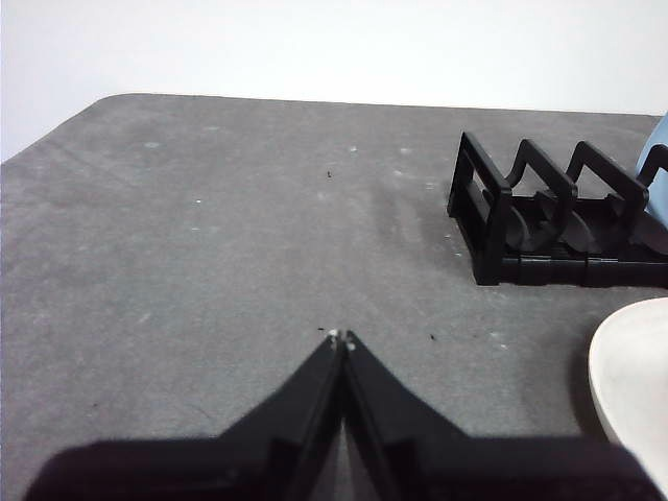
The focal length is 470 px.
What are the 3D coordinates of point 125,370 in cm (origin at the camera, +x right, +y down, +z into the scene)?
(-12.3, 6.8, 27.0)

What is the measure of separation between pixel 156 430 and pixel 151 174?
317mm

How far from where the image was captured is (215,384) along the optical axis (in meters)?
0.27

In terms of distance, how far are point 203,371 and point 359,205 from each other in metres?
0.24

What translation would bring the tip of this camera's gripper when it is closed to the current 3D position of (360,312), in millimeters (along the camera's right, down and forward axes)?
(13, 15, 191)

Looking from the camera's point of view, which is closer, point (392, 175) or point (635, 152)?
point (392, 175)

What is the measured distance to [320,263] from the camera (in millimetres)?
369

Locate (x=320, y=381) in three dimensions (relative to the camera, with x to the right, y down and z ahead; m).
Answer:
(-0.004, 0.027, 0.098)

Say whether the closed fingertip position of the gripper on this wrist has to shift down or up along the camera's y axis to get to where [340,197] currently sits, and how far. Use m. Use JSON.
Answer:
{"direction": "up", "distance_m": 0.080}

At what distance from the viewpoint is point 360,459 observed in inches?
3.76

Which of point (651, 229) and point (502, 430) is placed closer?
point (502, 430)

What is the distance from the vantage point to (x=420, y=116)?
698 mm

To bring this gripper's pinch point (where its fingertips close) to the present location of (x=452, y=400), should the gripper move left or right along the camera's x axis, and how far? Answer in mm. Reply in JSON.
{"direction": "right", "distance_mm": 62}

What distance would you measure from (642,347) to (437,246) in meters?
0.16

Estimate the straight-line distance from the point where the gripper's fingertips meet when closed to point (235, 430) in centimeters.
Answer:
5.5

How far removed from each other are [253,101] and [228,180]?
0.28 meters

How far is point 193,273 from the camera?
0.35 meters

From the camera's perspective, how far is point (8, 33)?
68.8 centimetres

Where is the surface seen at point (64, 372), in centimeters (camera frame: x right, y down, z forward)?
(-15.5, 6.8, 26.7)

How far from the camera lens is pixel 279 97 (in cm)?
74.6

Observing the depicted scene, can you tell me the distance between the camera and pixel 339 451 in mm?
234

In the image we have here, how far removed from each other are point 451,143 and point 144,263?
41.2cm

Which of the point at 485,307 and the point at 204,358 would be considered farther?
the point at 485,307

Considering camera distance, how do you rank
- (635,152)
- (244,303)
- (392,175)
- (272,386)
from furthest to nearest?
(635,152) > (392,175) > (244,303) > (272,386)

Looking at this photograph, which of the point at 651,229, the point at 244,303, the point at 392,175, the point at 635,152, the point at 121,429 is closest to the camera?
the point at 121,429

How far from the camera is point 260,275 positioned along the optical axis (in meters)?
0.35

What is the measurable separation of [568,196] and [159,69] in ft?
2.06
